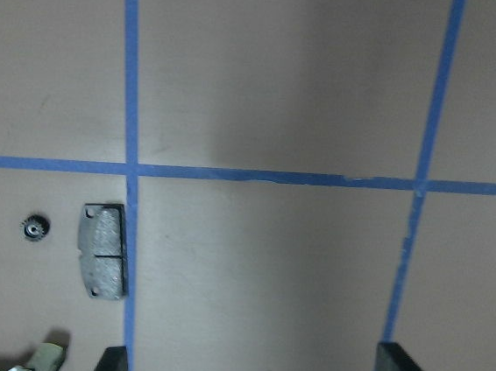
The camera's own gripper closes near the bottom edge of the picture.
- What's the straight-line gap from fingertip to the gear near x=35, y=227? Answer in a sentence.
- The gap between the jaw tips and the gear near x=35, y=227 is about 33.0 centimetres.
